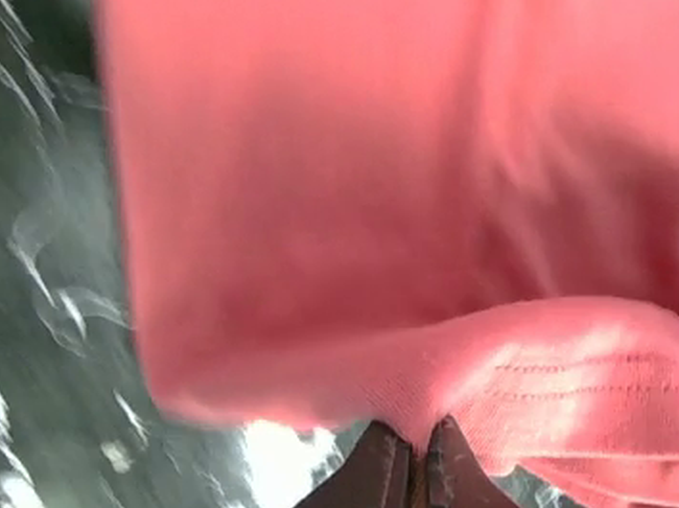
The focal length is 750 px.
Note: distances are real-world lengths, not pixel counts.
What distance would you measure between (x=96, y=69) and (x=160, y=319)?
74mm

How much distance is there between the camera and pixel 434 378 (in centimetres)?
13.9

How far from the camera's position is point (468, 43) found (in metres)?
0.233

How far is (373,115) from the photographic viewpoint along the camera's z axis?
0.230m

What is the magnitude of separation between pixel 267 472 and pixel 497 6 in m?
0.183

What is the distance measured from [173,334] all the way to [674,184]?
19.6cm

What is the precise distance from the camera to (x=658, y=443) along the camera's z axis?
0.562 feet

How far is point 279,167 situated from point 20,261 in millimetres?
75

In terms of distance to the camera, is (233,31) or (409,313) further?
(409,313)

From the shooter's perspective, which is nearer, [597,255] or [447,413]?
[447,413]

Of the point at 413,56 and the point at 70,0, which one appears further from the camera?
the point at 413,56

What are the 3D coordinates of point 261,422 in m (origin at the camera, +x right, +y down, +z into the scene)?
(-0.028, 0.061, 0.271)

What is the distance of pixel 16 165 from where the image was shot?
20.3 cm

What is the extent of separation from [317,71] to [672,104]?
140 millimetres

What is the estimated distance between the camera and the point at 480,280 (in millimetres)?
264

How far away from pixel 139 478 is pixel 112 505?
1.4 centimetres

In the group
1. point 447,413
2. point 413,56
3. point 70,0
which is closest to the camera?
point 447,413

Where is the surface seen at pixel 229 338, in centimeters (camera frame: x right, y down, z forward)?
(-3.4, 2.7, 24.0)

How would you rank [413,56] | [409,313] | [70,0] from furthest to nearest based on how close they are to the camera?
[409,313] > [413,56] > [70,0]

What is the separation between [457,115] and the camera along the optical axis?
0.790 ft

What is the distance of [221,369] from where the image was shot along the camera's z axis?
0.240 metres

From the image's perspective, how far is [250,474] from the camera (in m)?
0.281

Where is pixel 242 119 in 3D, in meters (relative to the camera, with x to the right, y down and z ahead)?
(-0.026, -0.037, 0.215)
